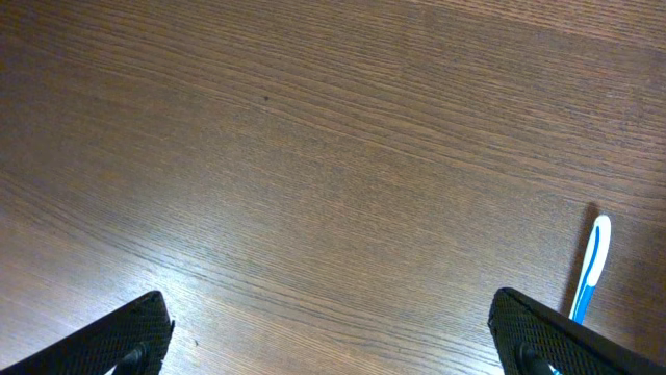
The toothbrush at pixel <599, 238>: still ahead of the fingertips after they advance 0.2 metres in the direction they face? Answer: No.
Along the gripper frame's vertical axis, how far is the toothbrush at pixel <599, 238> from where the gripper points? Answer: Move the gripper 0.060 metres down.
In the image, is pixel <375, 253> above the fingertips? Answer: Yes.
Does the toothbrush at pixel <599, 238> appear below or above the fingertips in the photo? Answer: In the photo, the toothbrush at pixel <599, 238> is above the fingertips.
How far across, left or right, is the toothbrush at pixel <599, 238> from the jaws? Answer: My estimate is 0.184 metres right.
